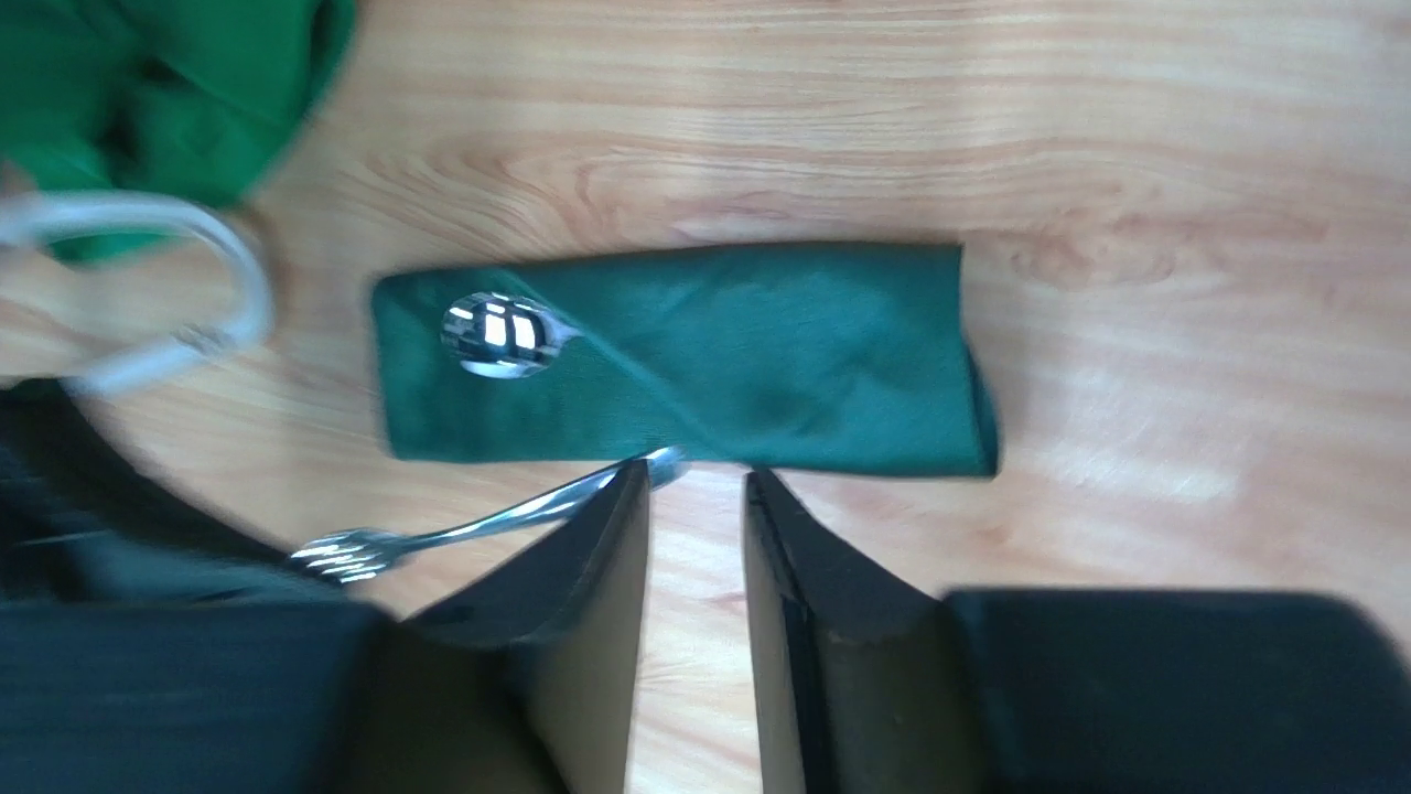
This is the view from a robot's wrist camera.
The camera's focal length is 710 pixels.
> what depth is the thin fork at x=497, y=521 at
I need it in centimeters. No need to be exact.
34 cm
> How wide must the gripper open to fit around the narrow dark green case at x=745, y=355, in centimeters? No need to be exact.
8 cm
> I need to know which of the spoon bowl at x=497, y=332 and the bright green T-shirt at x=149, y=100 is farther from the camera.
the bright green T-shirt
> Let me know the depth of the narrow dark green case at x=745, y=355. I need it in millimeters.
262 mm
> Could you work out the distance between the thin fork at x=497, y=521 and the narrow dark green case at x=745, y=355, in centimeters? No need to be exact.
16 cm
